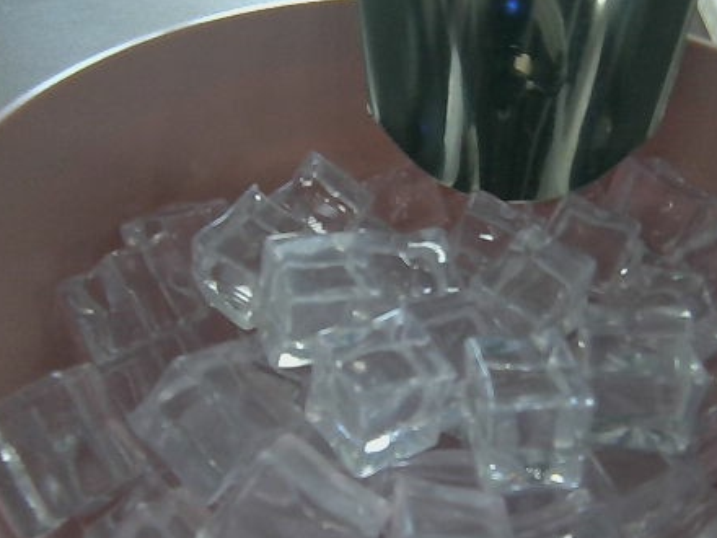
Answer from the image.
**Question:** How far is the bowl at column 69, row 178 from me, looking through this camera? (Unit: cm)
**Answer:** 20.1 cm

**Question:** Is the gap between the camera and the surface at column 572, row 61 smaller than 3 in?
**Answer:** no

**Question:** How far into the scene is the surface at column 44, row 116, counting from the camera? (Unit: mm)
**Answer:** 193 mm

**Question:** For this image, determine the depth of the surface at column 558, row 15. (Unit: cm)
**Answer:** 16.2 cm

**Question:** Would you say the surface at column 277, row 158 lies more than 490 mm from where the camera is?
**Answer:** no

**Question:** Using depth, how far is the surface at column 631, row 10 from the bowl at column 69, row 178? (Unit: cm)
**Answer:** 14.2 cm

